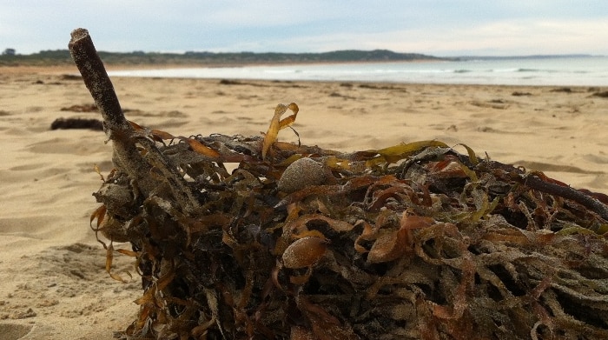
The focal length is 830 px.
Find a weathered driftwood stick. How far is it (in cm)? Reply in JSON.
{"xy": [125, 128], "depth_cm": 62.8}
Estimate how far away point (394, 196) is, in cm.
64.7
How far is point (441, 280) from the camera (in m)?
0.580
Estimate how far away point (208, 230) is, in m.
0.628
